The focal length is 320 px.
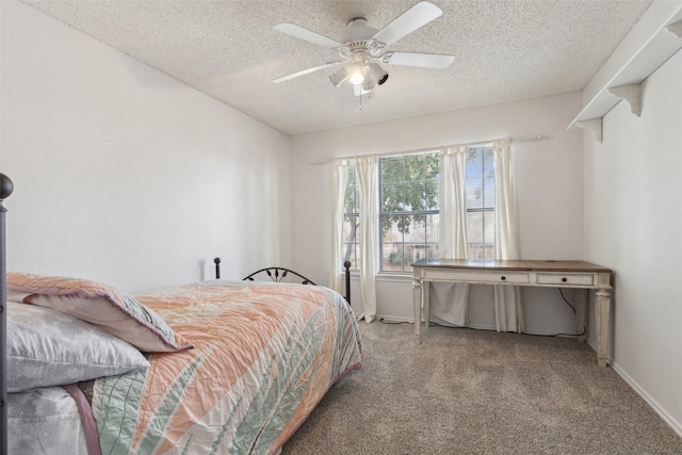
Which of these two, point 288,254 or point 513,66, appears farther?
point 288,254

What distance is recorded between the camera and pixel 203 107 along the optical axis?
3.16m

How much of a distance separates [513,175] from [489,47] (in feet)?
4.93

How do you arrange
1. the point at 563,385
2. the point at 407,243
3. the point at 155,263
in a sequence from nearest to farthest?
the point at 563,385, the point at 155,263, the point at 407,243

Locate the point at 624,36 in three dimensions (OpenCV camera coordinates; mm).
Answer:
(2004, -1346, 2291)

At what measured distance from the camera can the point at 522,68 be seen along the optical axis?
2789 millimetres

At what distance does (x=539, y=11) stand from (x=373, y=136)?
2.26 m

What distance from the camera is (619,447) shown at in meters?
1.62

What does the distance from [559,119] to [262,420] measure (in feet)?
12.3

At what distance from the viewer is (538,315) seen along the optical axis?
3402mm

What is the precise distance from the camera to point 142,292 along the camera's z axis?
254 cm

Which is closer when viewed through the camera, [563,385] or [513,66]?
[563,385]

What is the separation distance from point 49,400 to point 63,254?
1579mm

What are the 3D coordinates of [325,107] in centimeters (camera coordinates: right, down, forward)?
(-17, -133, 358)

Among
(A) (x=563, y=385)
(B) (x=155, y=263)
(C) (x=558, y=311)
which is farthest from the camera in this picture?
(C) (x=558, y=311)

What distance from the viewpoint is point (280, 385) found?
1.58m

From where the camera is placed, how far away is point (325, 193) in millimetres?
4383

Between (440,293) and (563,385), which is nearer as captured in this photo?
(563,385)

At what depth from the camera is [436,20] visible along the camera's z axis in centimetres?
212

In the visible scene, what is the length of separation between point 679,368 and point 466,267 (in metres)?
1.42

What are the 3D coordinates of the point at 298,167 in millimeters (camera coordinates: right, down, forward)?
(-589, -836, 4547)

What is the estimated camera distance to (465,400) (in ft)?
6.82

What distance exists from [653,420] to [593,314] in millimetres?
1426
